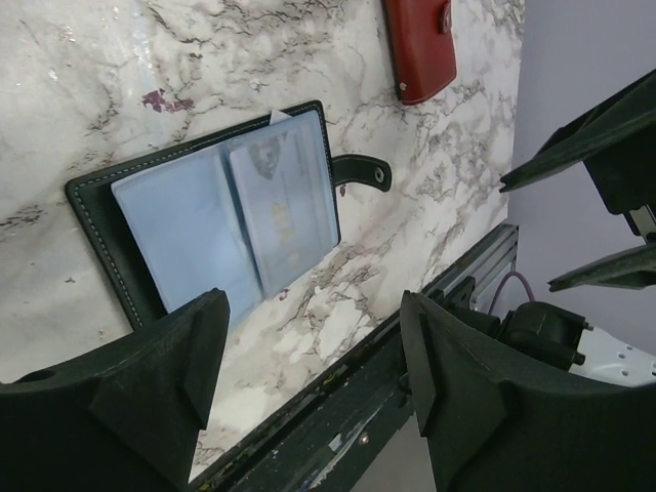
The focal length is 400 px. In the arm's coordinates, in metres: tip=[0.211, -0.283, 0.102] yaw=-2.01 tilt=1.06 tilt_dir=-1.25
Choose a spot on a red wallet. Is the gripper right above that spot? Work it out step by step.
Red wallet: pixel (417, 23)
Where the gripper would land: (191, 268)
Gap right in the image ≈ 0.197 m
Gap up in the image ≈ 0.152 m
Image right, in the arm's axes = (cos(yaw), sin(yaw)) = (cos(-2.01), sin(-2.01)) = (-0.425, -0.905)
Image up, in the arm's axes = (-sin(yaw), cos(yaw)) = (0.905, -0.425)
Move = gap right * image right + gap up * image up = 0.197 * (-0.425, -0.905) + 0.152 * (0.905, -0.425) = (0.054, -0.243) m
Target = tip + move = (0.211, -0.283) + (0.054, -0.243) = (0.265, -0.526) m
Length of the move = sqrt(0.054^2 + (-0.243)^2) = 0.249 m
Lined up (within 0.02 m)? 0.249 >= 0.02, so no
